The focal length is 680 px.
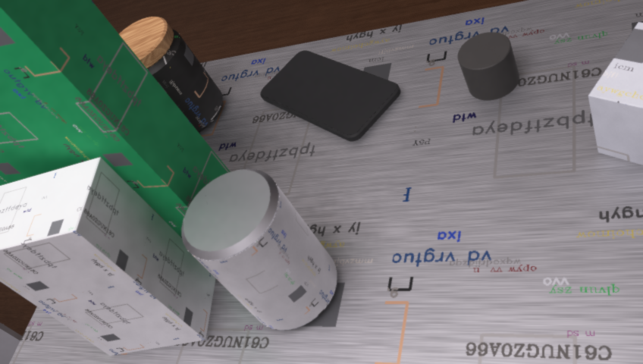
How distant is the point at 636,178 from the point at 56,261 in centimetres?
39.9

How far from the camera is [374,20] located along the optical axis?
6.660 ft

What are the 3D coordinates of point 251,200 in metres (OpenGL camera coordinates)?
(-0.046, -0.012, -0.449)

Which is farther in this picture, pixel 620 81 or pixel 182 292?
pixel 182 292

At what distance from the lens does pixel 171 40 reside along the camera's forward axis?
64.9cm

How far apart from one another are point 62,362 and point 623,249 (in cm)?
45.7

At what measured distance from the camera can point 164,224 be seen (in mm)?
519

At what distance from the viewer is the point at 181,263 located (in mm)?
528

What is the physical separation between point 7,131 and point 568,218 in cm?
39.3

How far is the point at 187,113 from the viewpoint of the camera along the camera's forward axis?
68.0cm

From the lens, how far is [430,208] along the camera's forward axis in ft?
1.72

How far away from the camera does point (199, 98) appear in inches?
26.80

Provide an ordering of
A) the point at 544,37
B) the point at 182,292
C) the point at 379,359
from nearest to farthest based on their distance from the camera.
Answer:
the point at 379,359
the point at 182,292
the point at 544,37

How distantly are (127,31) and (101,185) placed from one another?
26.4cm

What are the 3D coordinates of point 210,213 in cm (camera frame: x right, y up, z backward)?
(-7.5, -2.1, -45.8)

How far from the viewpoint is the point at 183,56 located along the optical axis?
0.66 m

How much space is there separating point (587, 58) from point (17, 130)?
0.44 m

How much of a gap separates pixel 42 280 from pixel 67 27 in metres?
0.18

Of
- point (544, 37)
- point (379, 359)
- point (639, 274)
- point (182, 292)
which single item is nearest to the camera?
point (639, 274)

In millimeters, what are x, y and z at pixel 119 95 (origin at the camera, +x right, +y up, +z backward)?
(-131, 56, -439)

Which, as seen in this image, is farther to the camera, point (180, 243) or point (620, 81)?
point (180, 243)

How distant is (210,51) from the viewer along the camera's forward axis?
2294 mm
